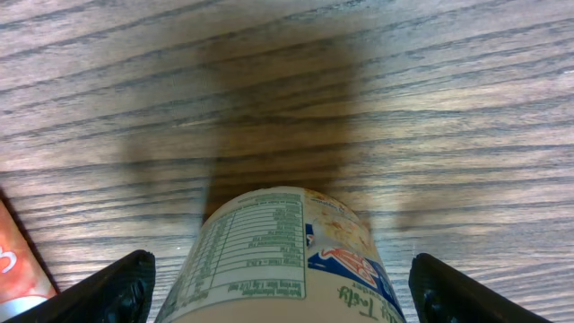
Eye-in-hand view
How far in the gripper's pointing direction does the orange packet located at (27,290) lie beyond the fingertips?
about 0.7 centimetres
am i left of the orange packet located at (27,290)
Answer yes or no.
no
